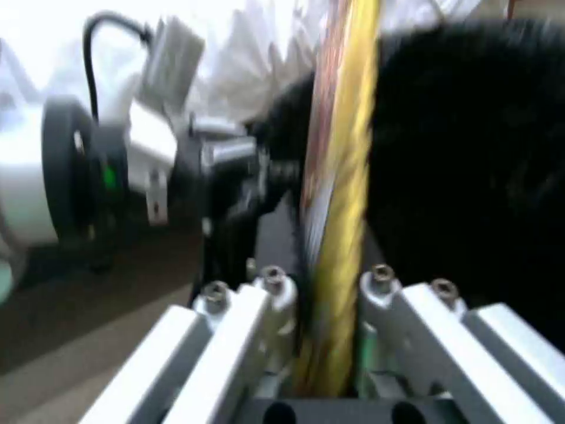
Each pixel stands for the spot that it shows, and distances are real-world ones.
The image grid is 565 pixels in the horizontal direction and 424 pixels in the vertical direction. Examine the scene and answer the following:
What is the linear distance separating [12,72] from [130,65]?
153 mm

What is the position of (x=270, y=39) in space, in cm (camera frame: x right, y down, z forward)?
(-2.3, -24.4, 53.7)

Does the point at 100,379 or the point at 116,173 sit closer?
the point at 116,173

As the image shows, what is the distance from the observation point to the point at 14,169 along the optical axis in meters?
0.157

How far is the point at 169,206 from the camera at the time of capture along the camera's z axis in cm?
19.7

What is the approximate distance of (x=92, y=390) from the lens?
0.571 metres

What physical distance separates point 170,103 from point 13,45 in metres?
0.386

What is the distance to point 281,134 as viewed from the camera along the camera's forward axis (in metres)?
0.220

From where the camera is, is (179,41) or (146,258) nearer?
(179,41)

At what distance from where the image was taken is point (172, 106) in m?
0.190

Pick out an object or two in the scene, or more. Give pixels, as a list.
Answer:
- wrapper [338,194]

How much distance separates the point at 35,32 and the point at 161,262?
0.444 m

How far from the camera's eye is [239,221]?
208 millimetres

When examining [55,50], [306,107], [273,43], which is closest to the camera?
[306,107]

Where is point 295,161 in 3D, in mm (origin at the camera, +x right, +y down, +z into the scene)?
(10, -30, 225)

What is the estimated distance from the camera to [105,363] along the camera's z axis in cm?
60.6

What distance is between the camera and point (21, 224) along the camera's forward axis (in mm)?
164

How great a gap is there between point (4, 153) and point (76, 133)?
0.113ft
